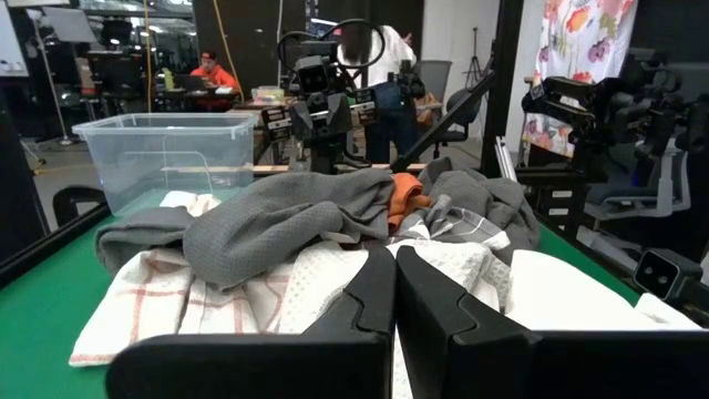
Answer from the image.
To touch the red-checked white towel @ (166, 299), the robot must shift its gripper 0.174 meters to the left, 0.126 meters down and 0.160 meters forward.
